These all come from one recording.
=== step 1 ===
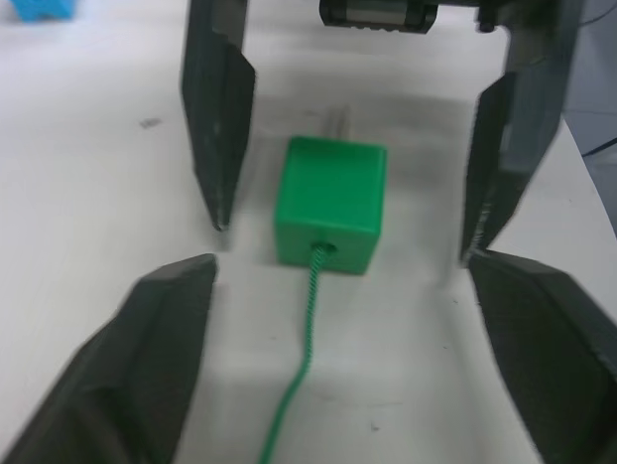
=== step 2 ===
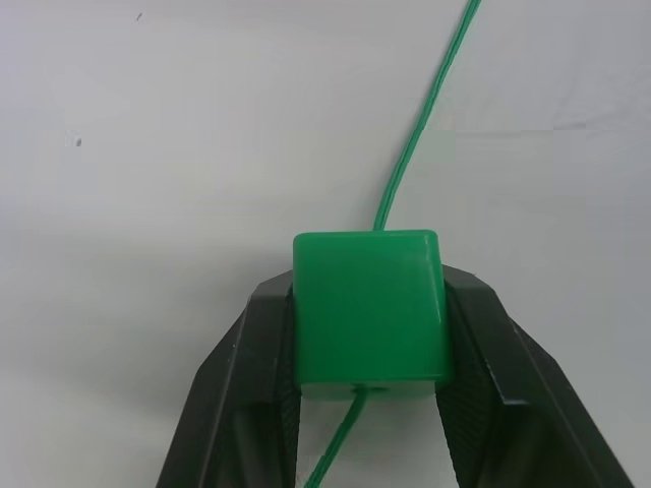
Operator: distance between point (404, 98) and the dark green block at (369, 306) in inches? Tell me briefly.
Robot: About 3.0 in.
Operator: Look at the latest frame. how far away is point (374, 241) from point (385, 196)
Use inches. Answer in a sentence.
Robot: That's roughly 1.6 in.
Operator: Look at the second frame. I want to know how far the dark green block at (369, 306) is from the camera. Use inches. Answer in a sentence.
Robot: It's about 2.9 in away.
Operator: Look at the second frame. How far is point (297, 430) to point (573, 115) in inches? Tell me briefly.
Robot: Roughly 4.6 in.
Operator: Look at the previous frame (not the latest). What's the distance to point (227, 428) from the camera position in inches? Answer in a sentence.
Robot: I'd estimate 3.8 in.
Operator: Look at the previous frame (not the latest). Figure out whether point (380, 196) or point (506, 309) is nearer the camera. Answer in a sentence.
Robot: That's point (506, 309).
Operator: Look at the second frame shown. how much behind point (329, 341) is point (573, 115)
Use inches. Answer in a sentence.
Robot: I'd say 1.9 in.
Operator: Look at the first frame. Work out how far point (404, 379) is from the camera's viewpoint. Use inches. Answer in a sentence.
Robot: It's 4.1 in away.
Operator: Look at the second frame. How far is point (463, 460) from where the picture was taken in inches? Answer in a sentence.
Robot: It's about 2.7 in away.
